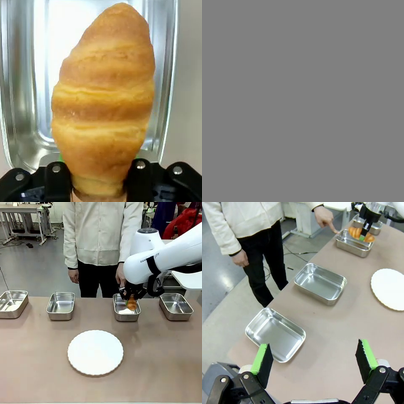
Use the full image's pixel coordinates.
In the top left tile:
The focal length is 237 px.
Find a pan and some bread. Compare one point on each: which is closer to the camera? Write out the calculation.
Pan: at (8, 63), depth ≈ 17.2 cm
Bread: at (103, 103), depth ≈ 10.5 cm
Compare the depths: 10.5 < 17.2
Answer: bread
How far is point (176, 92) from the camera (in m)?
0.221
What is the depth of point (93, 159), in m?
0.102
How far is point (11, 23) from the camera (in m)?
0.168
